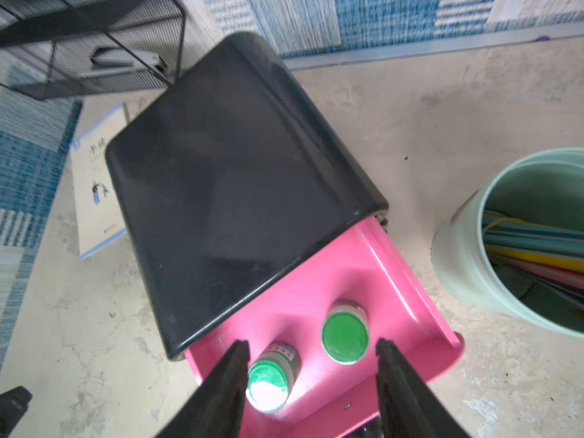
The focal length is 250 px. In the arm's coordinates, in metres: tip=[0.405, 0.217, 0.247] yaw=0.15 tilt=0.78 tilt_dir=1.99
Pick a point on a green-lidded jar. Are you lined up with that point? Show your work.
Green-lidded jar: at (273, 371)
Spot straight below the gripper: (342, 331)
Offset right in the picture ~ -0.050 m
Offset up in the picture ~ -0.027 m
Picture right, in the arm's axes = (cos(yaw), sin(yaw)) = (cos(0.15), sin(0.15)) = (0.989, 0.149)
Picture up, in the arm's axes = (-sin(yaw), cos(yaw)) = (-0.149, 0.989)
Move = offset right * picture right + offset up * picture up = -0.050 * (0.989, 0.149) + (-0.027) * (-0.149, 0.989) = (-0.045, -0.034) m
Target = tip + move = (0.405, 0.217) + (-0.045, -0.034) = (0.360, 0.183) m
Length of the move = sqrt((-0.045)**2 + (-0.034)**2) = 0.056 m
Lined up (within 0.02 m)? 0.056 >= 0.02, so no
